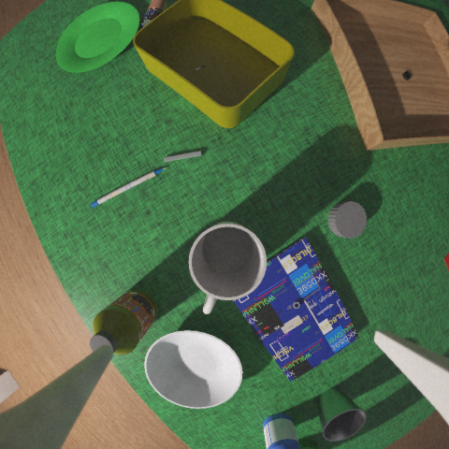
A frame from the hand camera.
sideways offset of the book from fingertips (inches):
right by 4.6
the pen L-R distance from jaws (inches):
left by 5.8
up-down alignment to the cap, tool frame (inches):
up by 1.7
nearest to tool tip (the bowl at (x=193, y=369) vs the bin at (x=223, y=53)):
bowl
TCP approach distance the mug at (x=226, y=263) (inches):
10.9
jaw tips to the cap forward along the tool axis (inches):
9.8
